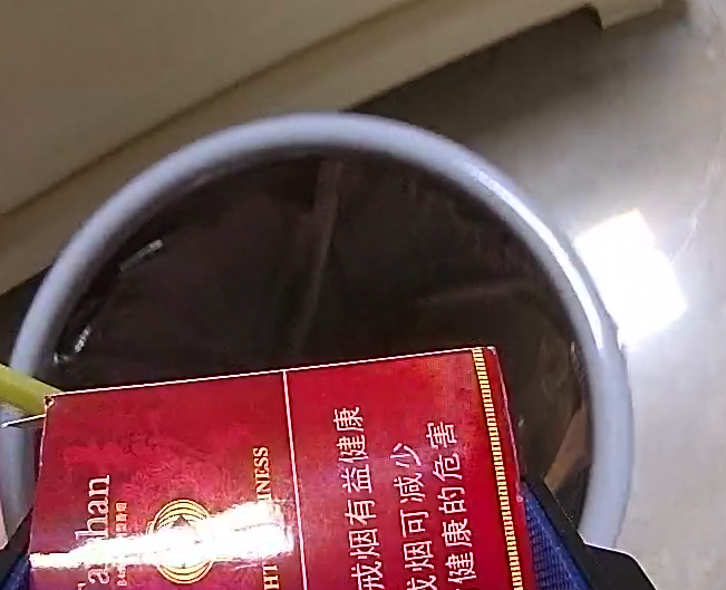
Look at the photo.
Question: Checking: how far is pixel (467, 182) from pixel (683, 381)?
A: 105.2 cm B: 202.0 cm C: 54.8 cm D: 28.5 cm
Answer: D

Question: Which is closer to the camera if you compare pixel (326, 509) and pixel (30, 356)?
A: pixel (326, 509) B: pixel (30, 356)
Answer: A

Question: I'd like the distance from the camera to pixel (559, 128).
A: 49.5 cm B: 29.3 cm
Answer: A

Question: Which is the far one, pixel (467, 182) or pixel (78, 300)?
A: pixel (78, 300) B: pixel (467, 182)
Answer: A

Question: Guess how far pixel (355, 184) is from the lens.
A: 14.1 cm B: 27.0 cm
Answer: B

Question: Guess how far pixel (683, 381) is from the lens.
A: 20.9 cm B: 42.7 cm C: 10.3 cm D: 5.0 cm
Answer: B

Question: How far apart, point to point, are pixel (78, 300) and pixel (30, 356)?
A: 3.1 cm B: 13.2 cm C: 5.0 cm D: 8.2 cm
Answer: A

